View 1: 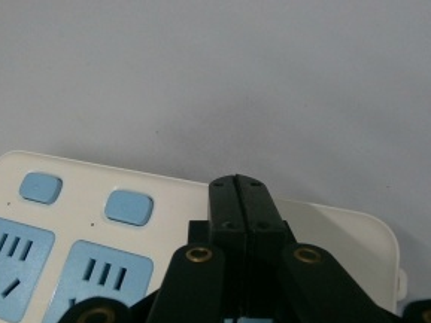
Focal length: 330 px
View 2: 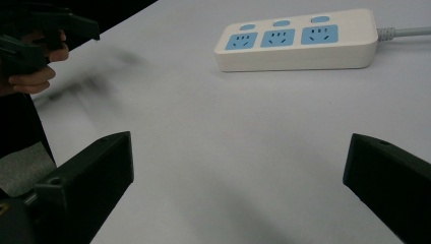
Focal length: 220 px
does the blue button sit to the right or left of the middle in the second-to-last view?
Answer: Left.
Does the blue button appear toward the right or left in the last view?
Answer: Right.
